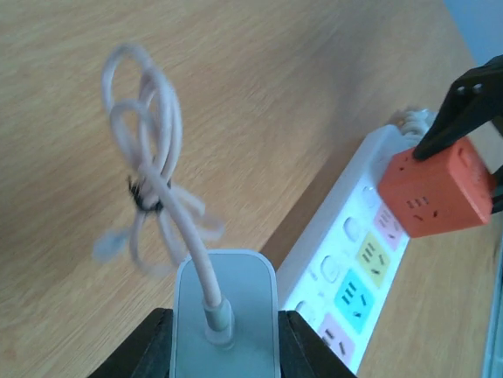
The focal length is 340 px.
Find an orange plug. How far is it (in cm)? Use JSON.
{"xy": [440, 194], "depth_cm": 25.6}
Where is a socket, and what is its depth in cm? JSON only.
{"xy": [332, 332], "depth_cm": 22.1}
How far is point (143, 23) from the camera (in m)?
0.23
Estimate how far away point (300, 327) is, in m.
0.08
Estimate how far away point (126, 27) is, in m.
0.22
